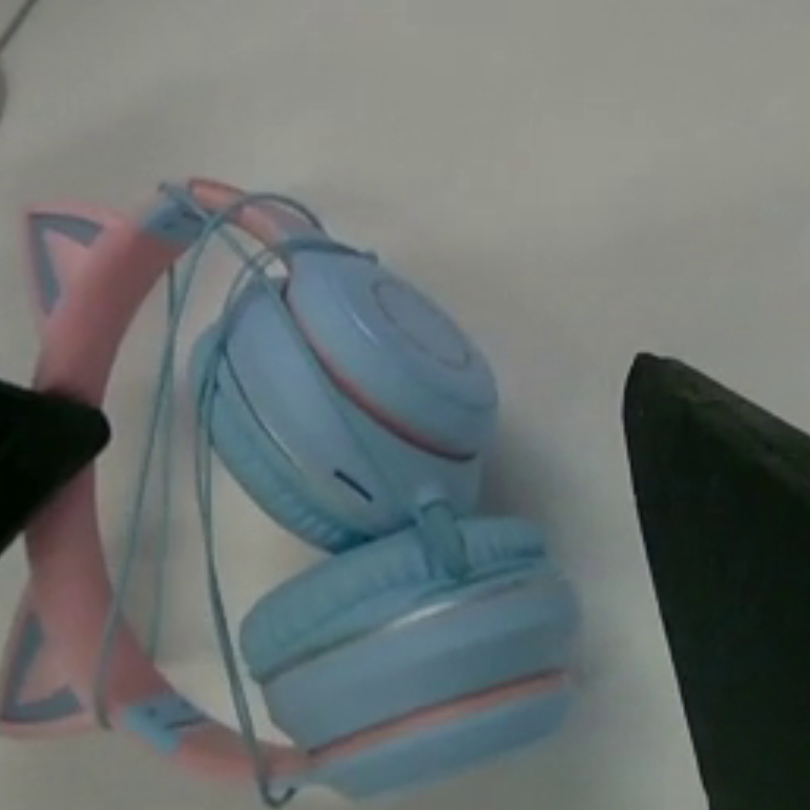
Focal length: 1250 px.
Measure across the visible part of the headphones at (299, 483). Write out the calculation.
Real size ≈ 16.3 cm
Edges: (277, 802), (318, 220)
Size in pixels = √((318 − 277)² + (802 − 220)²) = 583 px
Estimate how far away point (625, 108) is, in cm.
41.5
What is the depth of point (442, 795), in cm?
36.3
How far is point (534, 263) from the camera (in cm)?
41.4
